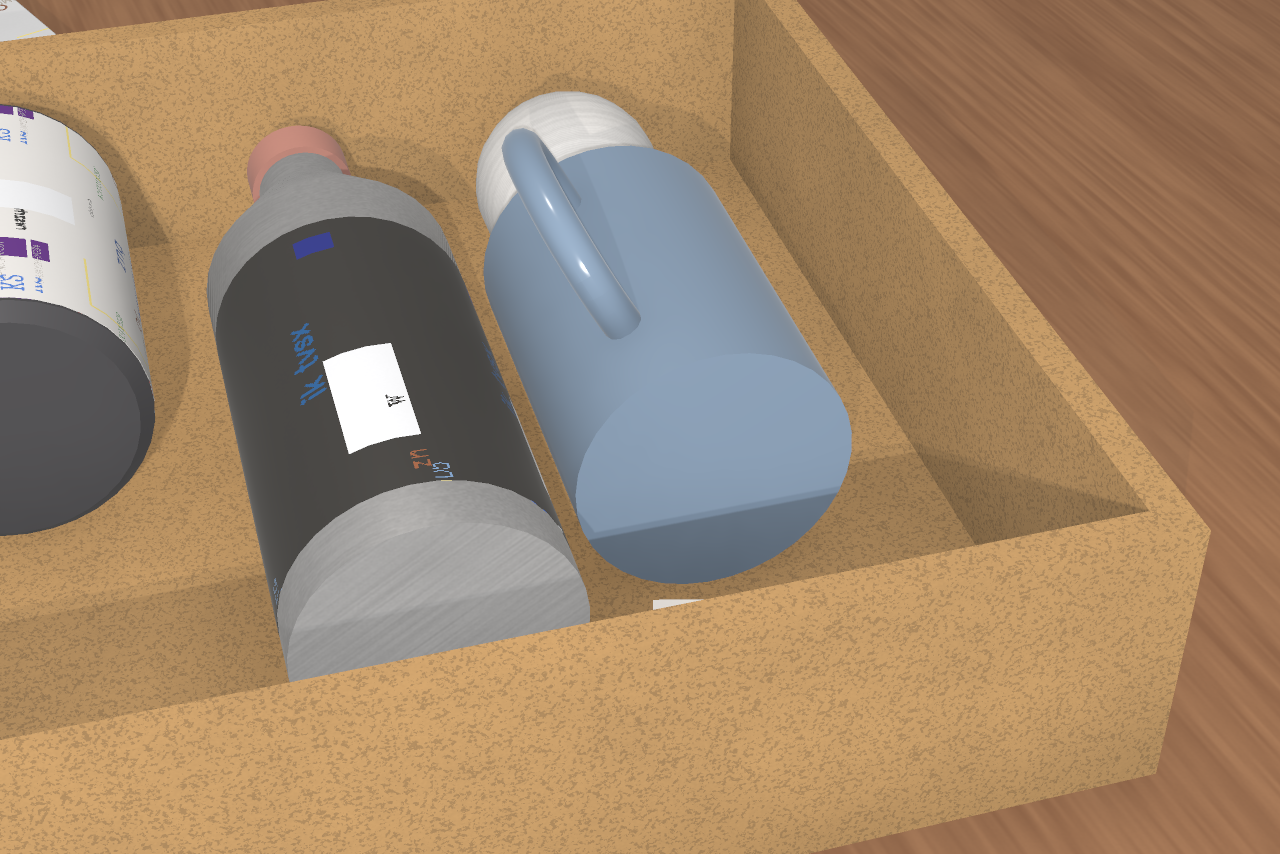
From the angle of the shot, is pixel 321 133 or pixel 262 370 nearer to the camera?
pixel 262 370

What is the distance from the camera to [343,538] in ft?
1.446

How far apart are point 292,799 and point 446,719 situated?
0.113 ft

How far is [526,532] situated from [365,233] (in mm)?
121

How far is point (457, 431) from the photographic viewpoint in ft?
1.528

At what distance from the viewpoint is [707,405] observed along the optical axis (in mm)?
489

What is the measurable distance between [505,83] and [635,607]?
210 millimetres

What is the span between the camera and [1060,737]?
0.458 metres

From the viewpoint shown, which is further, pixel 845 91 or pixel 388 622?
pixel 845 91

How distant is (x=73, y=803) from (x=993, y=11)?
52.4 cm

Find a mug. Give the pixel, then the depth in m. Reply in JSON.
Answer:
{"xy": [660, 364], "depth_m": 0.483}

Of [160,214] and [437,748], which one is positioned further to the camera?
[160,214]

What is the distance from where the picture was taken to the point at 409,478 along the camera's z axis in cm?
44.8

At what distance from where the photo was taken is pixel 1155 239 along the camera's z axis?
0.658m

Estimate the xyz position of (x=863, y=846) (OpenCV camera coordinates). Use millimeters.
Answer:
(50, 95, 459)

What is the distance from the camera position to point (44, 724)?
485mm

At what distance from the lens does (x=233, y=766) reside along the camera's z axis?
39.1 cm

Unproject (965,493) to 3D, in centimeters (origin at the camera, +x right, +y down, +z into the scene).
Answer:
(8.6, 1.8, 53.6)
